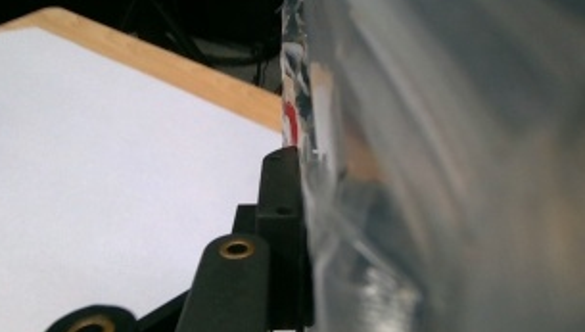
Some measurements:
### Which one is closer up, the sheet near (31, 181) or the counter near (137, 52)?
Looking at the sheet near (31, 181) and the counter near (137, 52), what sits nearer the lens is the sheet.

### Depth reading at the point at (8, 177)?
The camera depth at the point at (8, 177) is 37.9 cm.

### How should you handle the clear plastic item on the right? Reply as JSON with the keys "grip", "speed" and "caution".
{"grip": "gentle but secure", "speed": "slow", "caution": "the thin plastic may slip, crumple or tear, so avoid sharp pulls"}

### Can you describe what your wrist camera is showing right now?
A blurry, see-through plastic item fills the right side of the view, right up against a black gripper finger. To the left is a plain white surface with a light wooden edge. The background beyond it is dark.

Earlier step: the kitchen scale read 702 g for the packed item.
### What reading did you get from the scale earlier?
702 g

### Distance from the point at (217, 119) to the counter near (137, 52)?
Straight-line distance, the counter near (137, 52) to the point at (217, 119): 19.6 cm.

